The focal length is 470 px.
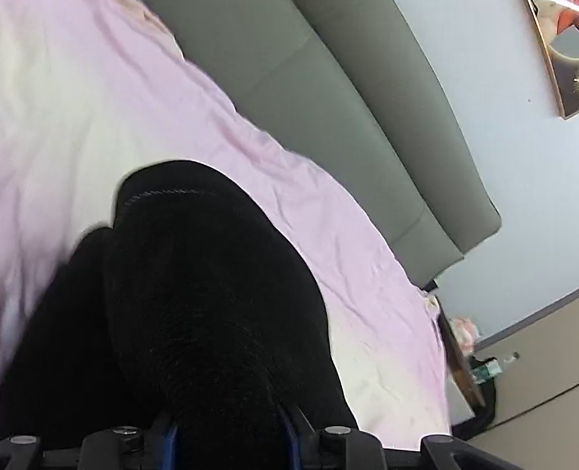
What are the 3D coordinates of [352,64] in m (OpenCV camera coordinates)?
(0.172, -0.449, 1.162)

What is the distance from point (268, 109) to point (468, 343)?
113.2 cm

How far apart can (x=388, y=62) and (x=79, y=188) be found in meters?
1.014

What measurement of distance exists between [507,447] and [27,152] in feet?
7.178

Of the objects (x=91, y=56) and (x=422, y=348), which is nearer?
(x=91, y=56)

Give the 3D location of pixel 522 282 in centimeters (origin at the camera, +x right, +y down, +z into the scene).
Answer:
(111.0, 19.3, 200.6)

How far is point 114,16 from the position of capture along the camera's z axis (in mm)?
637

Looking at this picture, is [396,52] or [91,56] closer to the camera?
[91,56]

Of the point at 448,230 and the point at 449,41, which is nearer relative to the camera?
the point at 449,41

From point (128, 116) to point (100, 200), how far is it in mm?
170

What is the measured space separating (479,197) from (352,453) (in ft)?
5.172

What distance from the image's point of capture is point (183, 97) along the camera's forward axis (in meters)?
0.702

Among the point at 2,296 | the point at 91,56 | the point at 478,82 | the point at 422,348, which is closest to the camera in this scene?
the point at 2,296

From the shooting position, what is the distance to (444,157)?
1.379 meters

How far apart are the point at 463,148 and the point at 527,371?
49.87 inches

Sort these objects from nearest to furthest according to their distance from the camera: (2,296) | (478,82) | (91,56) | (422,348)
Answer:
(2,296) → (91,56) → (422,348) → (478,82)

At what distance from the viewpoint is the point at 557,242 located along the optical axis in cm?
187.1

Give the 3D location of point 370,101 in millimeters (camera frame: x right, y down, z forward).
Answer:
(225, -366, 1231)

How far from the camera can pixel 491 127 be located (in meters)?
1.482

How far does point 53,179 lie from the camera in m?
0.354

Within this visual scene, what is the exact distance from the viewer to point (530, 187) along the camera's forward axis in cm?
165.9

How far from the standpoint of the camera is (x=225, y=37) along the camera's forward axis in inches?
38.95

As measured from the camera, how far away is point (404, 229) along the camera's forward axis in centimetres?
143.2
